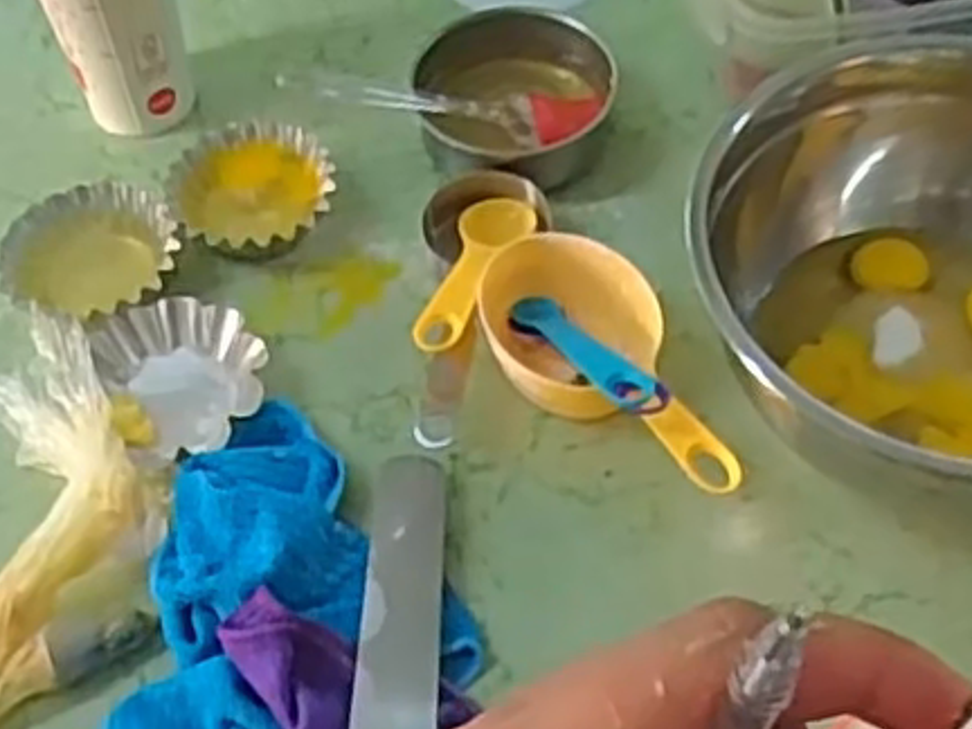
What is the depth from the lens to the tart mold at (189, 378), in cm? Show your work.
Opposite edges: (92, 355), (269, 355)
Real size across the view ~ 9.1 cm
Size in the image = 269 - 92 = 177 px
Focal length ~ 1330 px
Distance = focal length * real size / size in the image = 1330 * 9.1 / 177 = 68.4 cm
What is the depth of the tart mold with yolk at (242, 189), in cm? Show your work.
Opposite edges: (168, 189), (335, 189)
Real size across the view ~ 9.4 cm
Size in the image = 335 - 168 = 167 px
Distance = focal length * real size / size in the image = 1330 * 9.4 / 167 = 74.9 cm
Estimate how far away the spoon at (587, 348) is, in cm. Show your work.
Opposite edges: (516, 302), (658, 408)
Real size across the view ~ 8.8 cm
Size in the image = sqrt((658 - 516)**2 + (408 - 302)**2) = 177 px
Distance = focal length * real size / size in the image = 1330 * 8.8 / 177 = 66.1 cm
